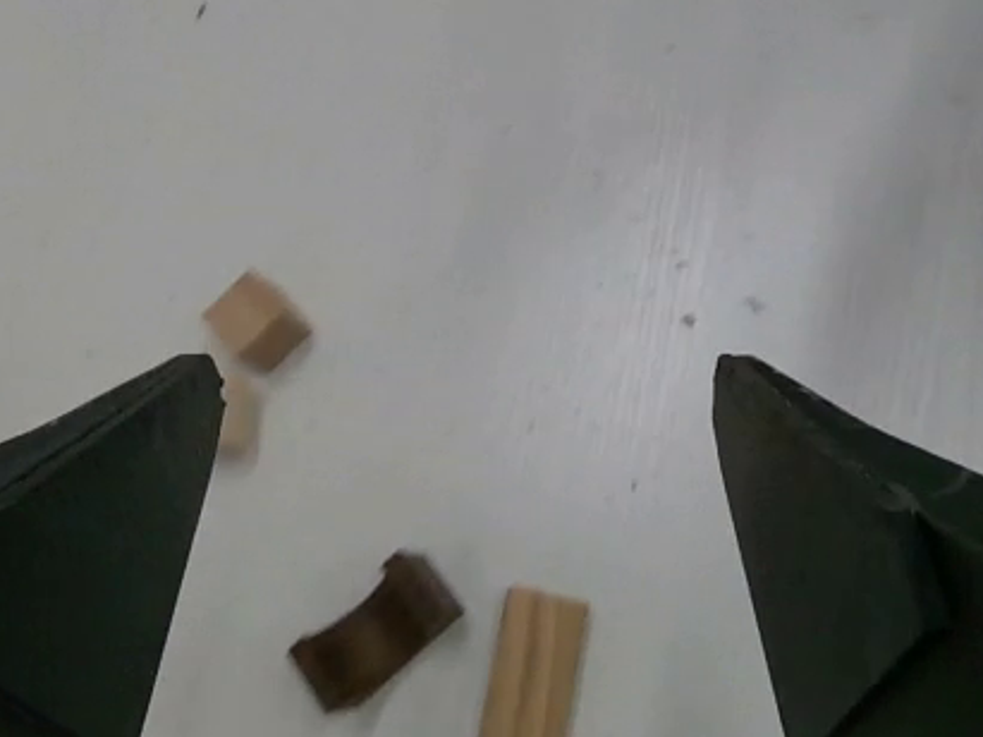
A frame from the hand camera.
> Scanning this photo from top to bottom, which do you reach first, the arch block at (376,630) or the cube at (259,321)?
the cube
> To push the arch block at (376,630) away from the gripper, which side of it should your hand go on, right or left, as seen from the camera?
right
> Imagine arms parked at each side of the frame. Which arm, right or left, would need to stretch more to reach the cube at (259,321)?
right
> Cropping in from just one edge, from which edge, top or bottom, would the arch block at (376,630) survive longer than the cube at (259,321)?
top
